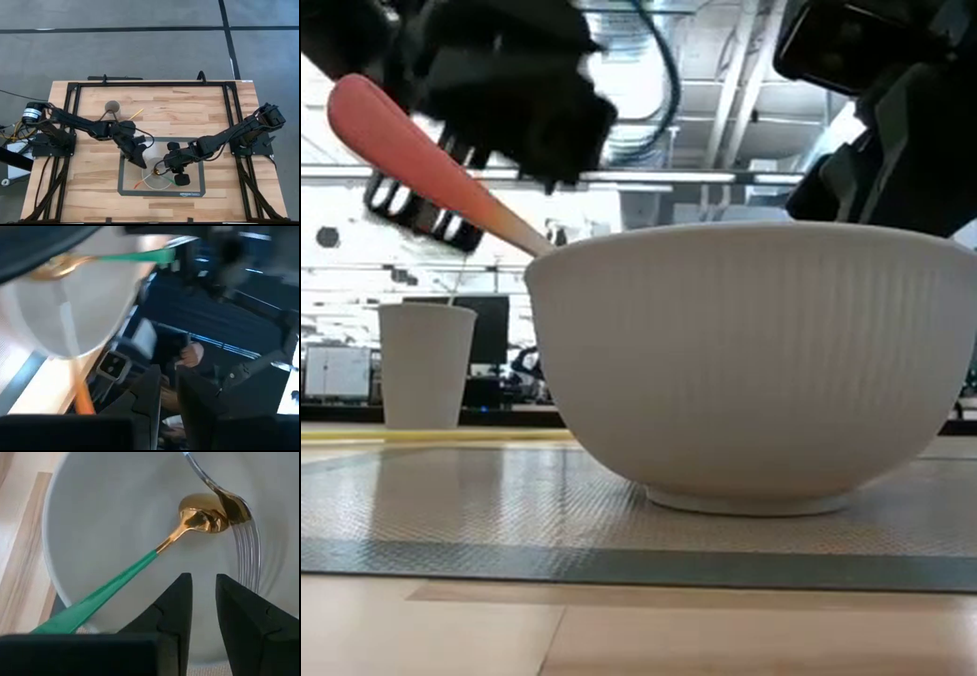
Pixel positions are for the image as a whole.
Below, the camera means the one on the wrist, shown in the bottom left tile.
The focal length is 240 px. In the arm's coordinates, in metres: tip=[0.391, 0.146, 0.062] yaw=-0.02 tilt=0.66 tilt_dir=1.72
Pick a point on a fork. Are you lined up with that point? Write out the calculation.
Fork: pixel (241, 530)
Going straight down, the gripper lands at: (207, 593)
Offset right in the image ≈ 0.026 m
Offset up in the image ≈ 0.045 m
Image right, in the arm's axes = (cos(yaw), sin(yaw)) = (cos(-0.02), sin(-0.02)) = (1.000, -0.020)
Image up, in the arm's axes = (-sin(yaw), cos(yaw)) = (0.020, 1.000)
Move = offset right × image right + offset up × image up = 0.026 × (1.000, -0.020) + 0.045 × (0.020, 1.000) = (0.027, 0.044) m
New position = tip + move = (0.391, 0.146) + (0.027, 0.044) = (0.418, 0.190) m
Length of the move = √(0.027² + 0.044²) = 0.052 m
Lined up (within 0.02 m)? 0.052 ≥ 0.02, so no
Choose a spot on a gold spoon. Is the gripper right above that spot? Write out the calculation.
Gold spoon: pixel (199, 518)
Going straight down, the gripper lands at: (207, 593)
Offset right in the image ≈ -0.004 m
Offset up in the image ≈ 0.050 m
Image right, in the arm's axes = (cos(yaw), sin(yaw)) = (cos(-0.02), sin(-0.02)) = (1.000, -0.020)
Image up, in the arm's axes = (-sin(yaw), cos(yaw)) = (0.020, 1.000)
Move = offset right × image right + offset up × image up = -0.004 × (1.000, -0.020) + 0.050 × (0.020, 1.000) = (-0.003, 0.050) m
New position = tip + move = (0.391, 0.146) + (-0.003, 0.050) = (0.388, 0.196) m
Length of the move = √((-0.003)² + 0.050²) = 0.050 m
Lined up (within 0.02 m)? 0.050 ≥ 0.02, so no
